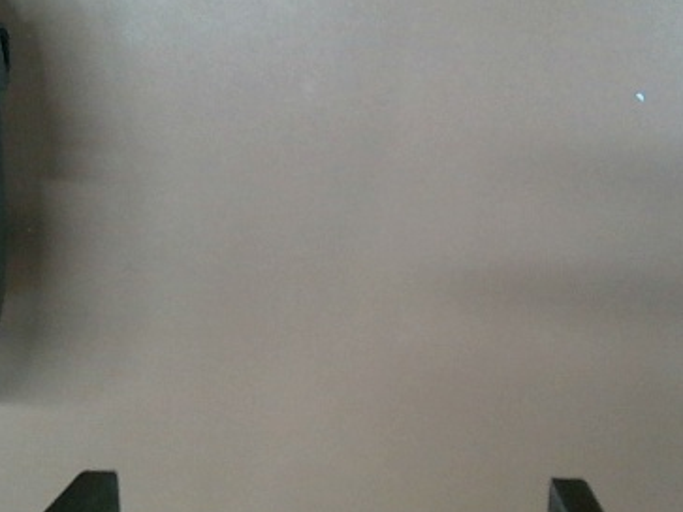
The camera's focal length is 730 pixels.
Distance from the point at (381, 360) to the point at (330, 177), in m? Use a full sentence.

The real-world distance between the point at (330, 177) and the point at (381, 360) is approximately 0.163 m.

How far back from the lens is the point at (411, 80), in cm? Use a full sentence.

Relative to the camera, the point at (411, 80) sits at a depth of 56.6 cm.

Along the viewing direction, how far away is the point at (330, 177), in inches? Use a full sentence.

The point at (330, 177) lies at roughly 23.3 in from the camera.

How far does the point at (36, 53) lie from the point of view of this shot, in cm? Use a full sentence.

From the viewpoint of this photo, the point at (36, 53) is 59.0 cm away.

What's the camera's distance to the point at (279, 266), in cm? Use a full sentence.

Seen from the camera, the point at (279, 266) lies at a depth of 61.7 cm.

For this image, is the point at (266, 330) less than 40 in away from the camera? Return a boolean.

True

